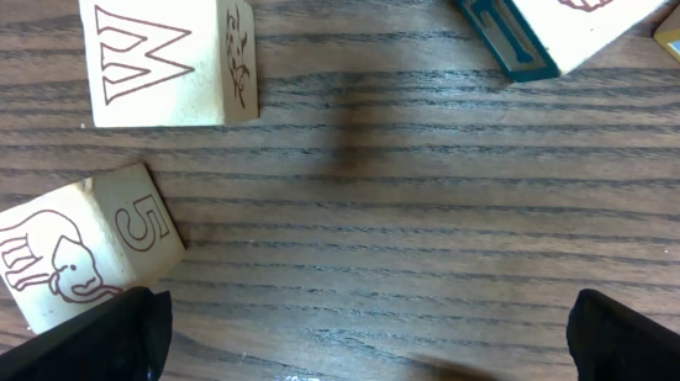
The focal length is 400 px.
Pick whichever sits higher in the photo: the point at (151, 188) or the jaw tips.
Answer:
the point at (151, 188)
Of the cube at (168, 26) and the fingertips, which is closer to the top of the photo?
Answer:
the cube at (168, 26)
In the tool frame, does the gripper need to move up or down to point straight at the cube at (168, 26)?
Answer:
up
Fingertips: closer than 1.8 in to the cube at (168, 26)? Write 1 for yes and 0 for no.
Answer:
0
